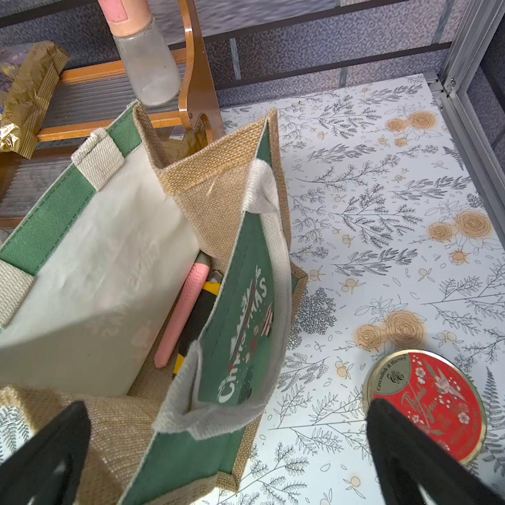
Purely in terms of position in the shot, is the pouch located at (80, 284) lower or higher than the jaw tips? higher
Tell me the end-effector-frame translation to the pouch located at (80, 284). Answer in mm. 134 left; 50 down; 156 forward
